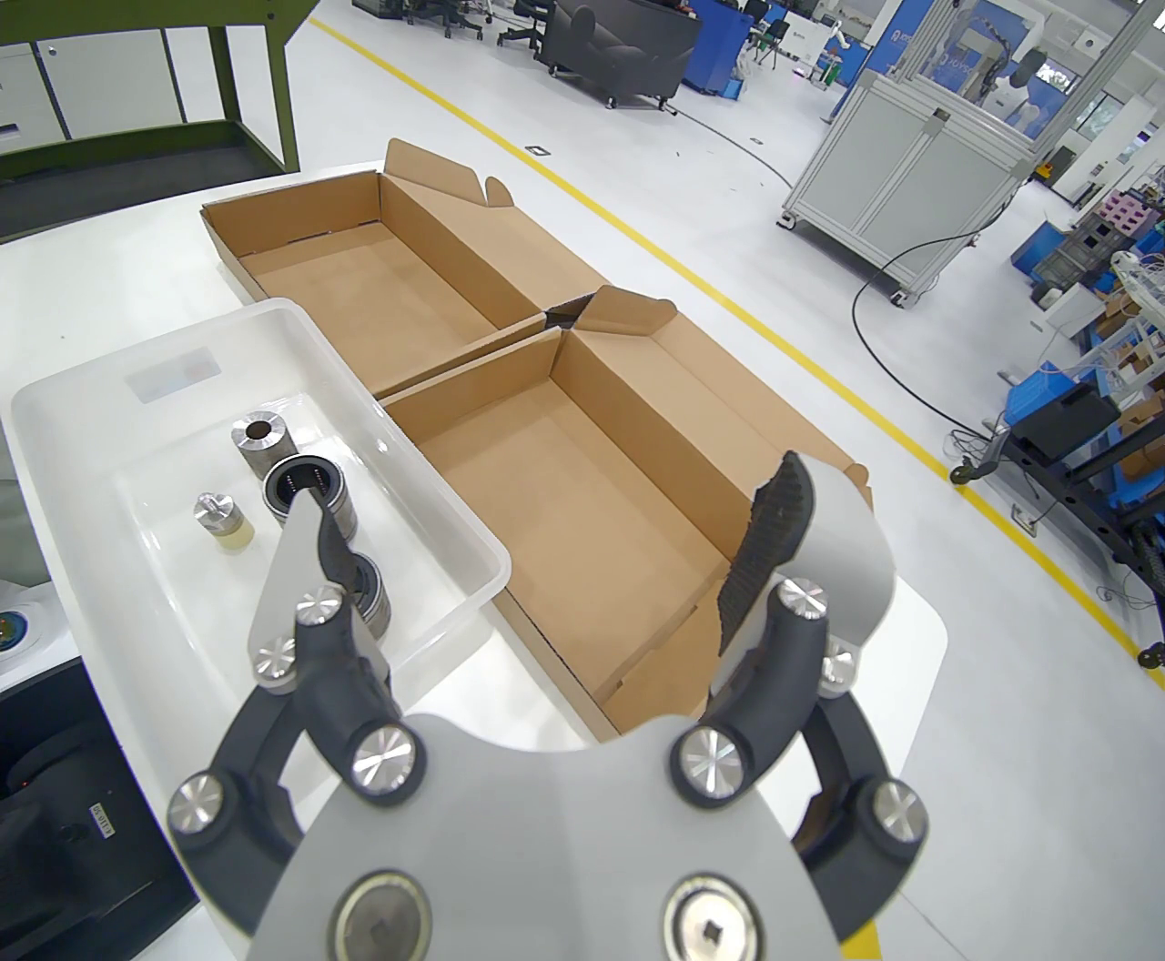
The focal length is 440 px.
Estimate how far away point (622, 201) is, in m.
2.21
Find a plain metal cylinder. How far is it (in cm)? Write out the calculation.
Location: (260, 435)
Edges: (242, 455), (285, 424)
Span in pixels = √((285 - 242)² + (455 - 424)²) = 53 px
Actual span ≈ 3.8 cm
Distance from the camera = focal length × actual span / span in pixels = 440 × 3.8 / 53 = 31.5 cm
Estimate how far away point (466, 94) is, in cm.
255.3
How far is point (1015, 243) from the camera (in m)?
4.28
